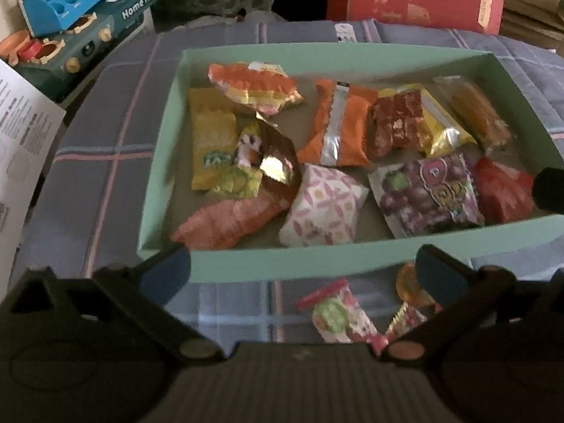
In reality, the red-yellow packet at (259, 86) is 4.3 centimeters wide.
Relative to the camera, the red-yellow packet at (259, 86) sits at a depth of 31.8 centimeters.
